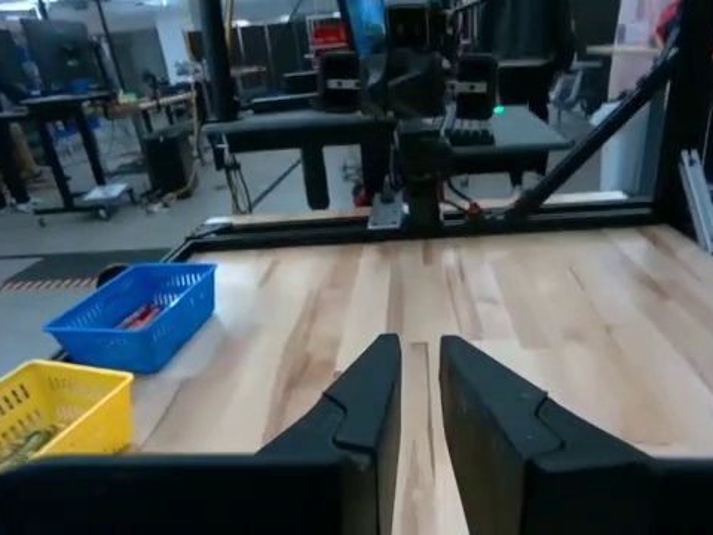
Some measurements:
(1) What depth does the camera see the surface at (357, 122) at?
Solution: approximately 1006 millimeters
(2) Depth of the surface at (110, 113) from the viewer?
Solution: approximately 4377 millimeters
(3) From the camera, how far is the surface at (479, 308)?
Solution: approximately 526 millimeters
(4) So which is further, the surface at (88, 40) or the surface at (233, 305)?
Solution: the surface at (88, 40)
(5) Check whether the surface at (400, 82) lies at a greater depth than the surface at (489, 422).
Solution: yes
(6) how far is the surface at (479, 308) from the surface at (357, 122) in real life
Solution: approximately 606 millimeters
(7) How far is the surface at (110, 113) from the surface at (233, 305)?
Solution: approximately 4528 millimeters
